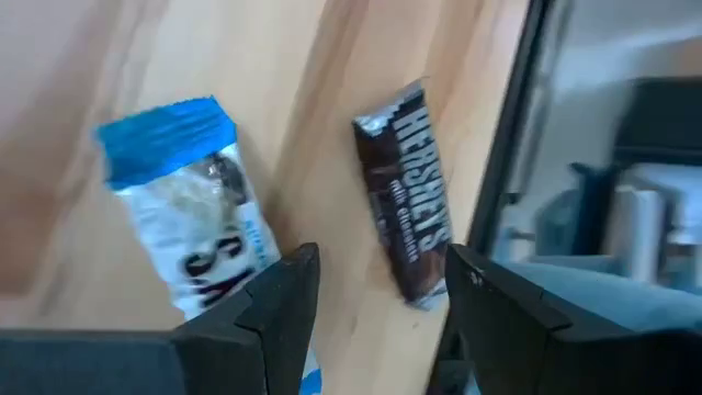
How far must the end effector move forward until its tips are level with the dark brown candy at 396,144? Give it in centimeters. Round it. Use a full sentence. In the pointing direction, the distance still to close between the jaws and the dark brown candy at 396,144 is 2 centimeters.
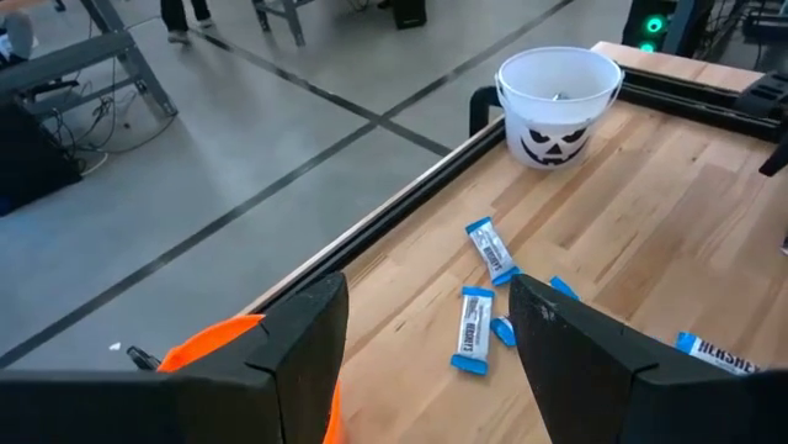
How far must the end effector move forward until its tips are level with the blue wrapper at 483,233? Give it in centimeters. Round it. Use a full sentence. In the pointing direction, the distance still to close between the jaws and the blue wrapper at 483,233 is 34 centimeters.
